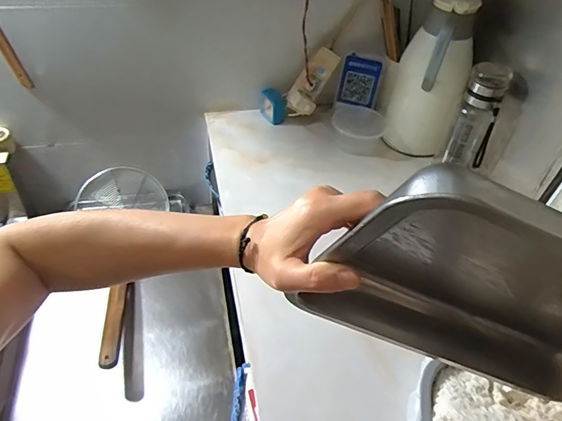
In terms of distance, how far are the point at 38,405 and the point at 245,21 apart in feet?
2.97

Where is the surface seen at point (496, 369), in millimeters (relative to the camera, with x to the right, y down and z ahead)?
(211, 155, 417)

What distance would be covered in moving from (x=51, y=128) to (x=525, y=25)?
101.3cm

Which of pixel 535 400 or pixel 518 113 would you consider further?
pixel 518 113

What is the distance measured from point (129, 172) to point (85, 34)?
303 mm

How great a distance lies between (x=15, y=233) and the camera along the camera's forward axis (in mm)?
342

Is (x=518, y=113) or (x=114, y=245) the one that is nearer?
(x=114, y=245)

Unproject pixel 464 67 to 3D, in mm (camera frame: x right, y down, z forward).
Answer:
(344, -269, 801)

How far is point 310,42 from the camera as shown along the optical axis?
90.7 cm

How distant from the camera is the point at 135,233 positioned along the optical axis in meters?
0.35

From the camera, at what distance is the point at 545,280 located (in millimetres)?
524

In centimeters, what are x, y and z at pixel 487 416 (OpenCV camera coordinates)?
(20.9, 20.9, 43.2)

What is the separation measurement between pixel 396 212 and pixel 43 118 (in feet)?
3.24

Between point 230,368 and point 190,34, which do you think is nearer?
point 230,368

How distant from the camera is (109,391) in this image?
0.77 m

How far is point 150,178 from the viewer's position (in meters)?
1.01

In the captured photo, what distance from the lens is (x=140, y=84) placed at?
3.430ft

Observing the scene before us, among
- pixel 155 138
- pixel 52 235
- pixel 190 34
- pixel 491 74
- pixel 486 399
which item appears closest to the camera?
pixel 52 235

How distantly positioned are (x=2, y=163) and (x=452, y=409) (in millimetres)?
891

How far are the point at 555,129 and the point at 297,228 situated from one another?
1.955ft

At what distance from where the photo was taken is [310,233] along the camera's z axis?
30.0 cm

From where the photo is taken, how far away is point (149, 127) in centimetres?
111.0

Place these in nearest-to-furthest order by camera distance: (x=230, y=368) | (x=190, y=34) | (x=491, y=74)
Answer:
(x=491, y=74)
(x=230, y=368)
(x=190, y=34)
